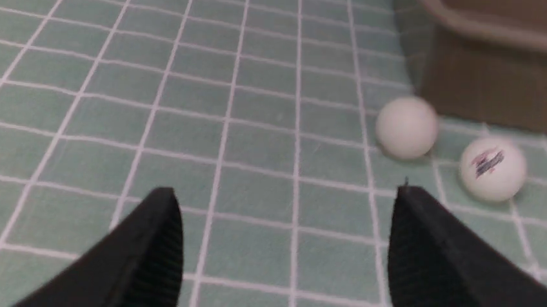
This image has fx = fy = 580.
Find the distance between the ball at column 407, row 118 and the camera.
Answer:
Roughly 37.9 centimeters from the viewpoint.
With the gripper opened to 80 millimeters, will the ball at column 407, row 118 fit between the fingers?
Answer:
yes
